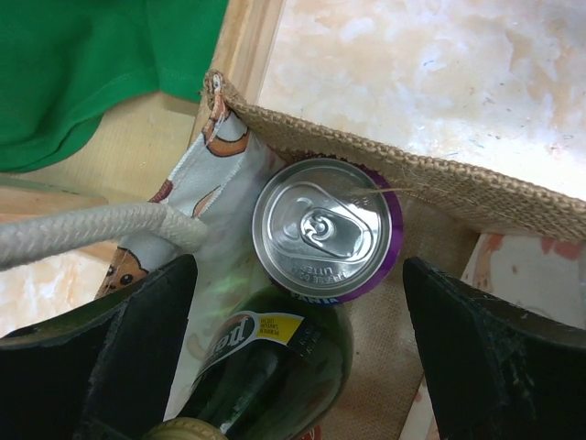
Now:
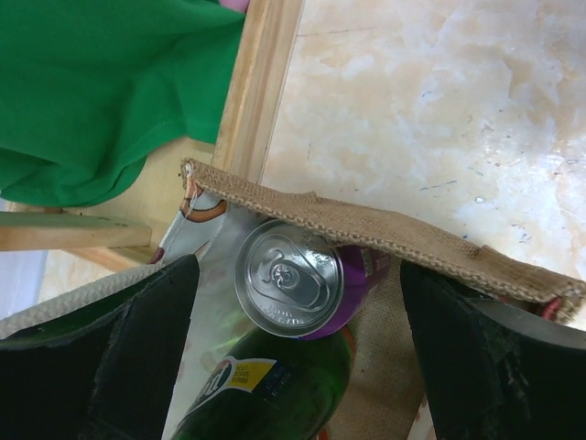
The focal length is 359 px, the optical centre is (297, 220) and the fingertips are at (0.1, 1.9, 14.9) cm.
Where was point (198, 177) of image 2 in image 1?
[227, 94]
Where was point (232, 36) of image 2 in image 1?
out of view
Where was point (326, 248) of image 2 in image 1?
[370, 194]
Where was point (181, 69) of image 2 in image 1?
[156, 10]
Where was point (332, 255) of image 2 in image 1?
[377, 202]
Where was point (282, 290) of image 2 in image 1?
[313, 241]
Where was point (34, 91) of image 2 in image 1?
out of view
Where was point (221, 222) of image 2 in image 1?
[238, 163]
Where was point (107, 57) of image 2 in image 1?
out of view
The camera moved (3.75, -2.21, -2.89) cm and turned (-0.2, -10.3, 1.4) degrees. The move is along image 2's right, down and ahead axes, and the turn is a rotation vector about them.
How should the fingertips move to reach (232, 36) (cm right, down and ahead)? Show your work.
In image 1: out of view, so can't triangulate
Depth ~ 25.8 cm
Right of the camera ~ -4.8 cm
Down from the camera ~ -13.4 cm
Offset = (right, down, depth) - fingertips = (-4.8, -13.4, 25.8) - (0.1, 1.9, 14.9) = (-4.9, -15.3, 10.9) cm
Between the fingers? no
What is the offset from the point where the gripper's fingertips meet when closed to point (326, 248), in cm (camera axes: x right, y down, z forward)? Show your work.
In image 1: (370, 194)
Lens distortion: small
Corrected for the turn = (370, 194) rotated by (0.2, 10.3, -1.4) degrees = (440, 189)
Shift in x = 440 - 326 = 114 px
Pixels from centre = 440 - 297 = 143 px
Depth = (focal length * move right - pixels from centre * move ahead) / shift = (359 * 3.75 - 143 * (-2.89)) / 114 = (1346.25 - (-413.27)) / 114 = 1759.52 / 114 = 15.4 cm
Right of the camera = (x - centre x) * depth / focal length = (326 - 297) * 15.4 / 359 = 1.2 cm
Down from the camera = (y - centre y) * depth / focal length = (248 - 220) * 15.4 / 359 = 1.2 cm
Offset = (right, down, depth) - fingertips = (1.2, 1.2, 15.4) - (0.1, 1.9, 14.9) = (1.1, -0.7, 0.5) cm
Between the fingers? maybe
